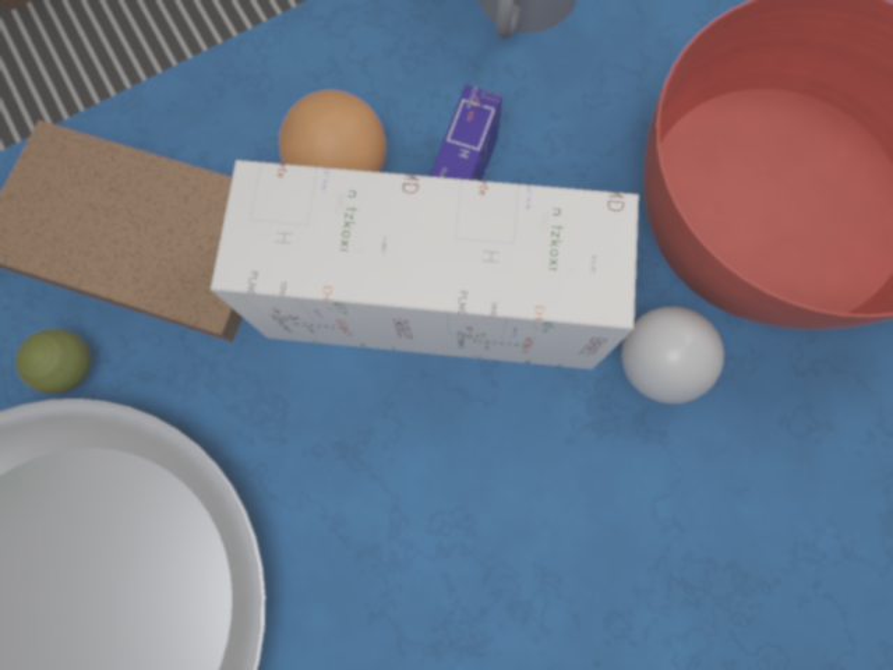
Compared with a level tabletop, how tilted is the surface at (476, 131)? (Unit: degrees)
0°.
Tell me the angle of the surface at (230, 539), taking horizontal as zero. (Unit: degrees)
27°.
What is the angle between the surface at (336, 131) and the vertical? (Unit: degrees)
69°.
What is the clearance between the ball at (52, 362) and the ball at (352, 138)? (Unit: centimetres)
16.3 cm.
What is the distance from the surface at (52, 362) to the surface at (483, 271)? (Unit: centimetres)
25.9 cm.
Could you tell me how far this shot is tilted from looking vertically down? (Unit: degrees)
14°.
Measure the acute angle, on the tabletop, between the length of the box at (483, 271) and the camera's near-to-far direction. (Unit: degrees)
80°.
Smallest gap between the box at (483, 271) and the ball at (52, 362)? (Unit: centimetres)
10.5 cm.
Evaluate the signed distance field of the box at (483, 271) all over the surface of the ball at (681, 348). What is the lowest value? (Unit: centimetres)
1.2 cm.
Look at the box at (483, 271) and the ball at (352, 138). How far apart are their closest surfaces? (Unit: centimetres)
1.7 cm.
